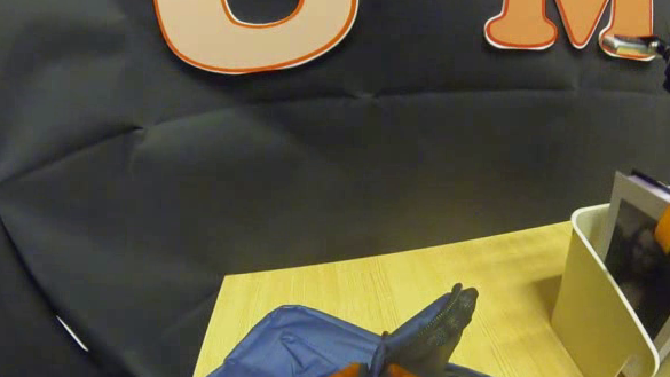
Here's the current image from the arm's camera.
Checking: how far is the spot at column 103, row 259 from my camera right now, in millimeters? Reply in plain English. Depth: 562 millimeters.
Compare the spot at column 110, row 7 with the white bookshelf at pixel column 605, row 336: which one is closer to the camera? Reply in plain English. I'd say the white bookshelf at pixel column 605, row 336.
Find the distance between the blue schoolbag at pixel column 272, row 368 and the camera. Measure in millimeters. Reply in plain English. Estimated at 344 millimeters.
